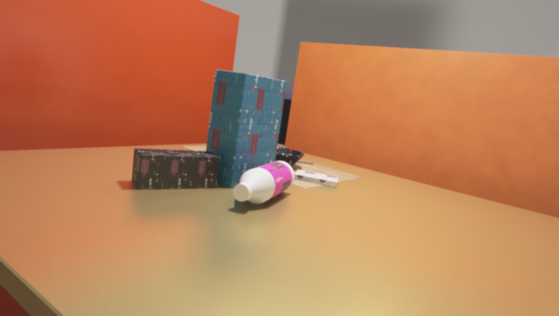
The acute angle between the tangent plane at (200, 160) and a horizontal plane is 89 deg.
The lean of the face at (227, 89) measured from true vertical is 0 deg.
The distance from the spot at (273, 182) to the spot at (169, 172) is 0.191 m.
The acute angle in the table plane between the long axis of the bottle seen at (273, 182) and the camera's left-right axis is 69 deg.
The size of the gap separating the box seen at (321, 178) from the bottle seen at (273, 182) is 0.127 m.
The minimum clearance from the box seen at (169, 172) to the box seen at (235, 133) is 0.005 m.
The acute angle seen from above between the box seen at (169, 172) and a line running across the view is 33 deg.
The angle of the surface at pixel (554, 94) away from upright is 0 deg.
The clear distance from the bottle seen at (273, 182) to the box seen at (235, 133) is 0.027 m.
